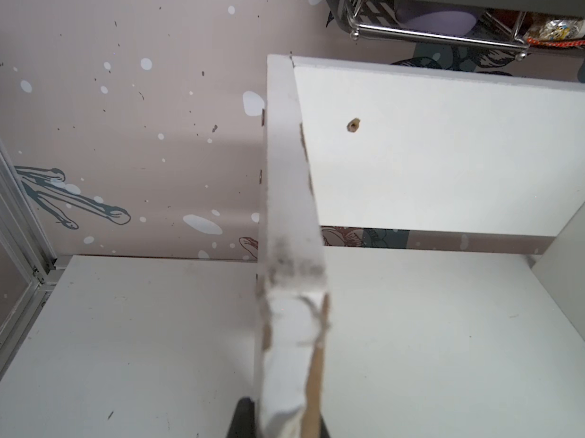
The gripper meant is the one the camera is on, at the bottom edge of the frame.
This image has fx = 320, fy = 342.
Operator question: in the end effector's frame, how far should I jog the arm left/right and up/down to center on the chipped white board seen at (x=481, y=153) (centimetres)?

9.9 right / 5.1 up

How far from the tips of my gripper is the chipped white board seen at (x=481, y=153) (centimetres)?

14.7

